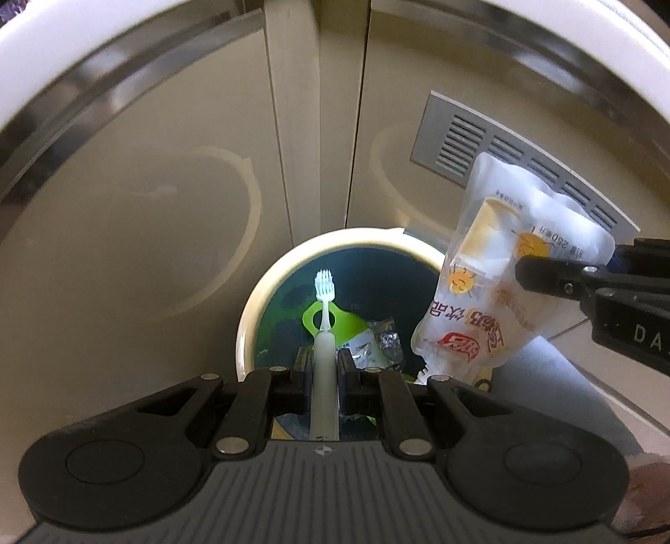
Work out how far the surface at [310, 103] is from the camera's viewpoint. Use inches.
11 in.
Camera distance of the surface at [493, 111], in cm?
20 cm.
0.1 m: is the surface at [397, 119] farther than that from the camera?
Yes.
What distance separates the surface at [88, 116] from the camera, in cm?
10 cm.
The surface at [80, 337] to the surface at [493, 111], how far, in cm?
36 cm.
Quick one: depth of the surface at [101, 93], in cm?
10 cm.
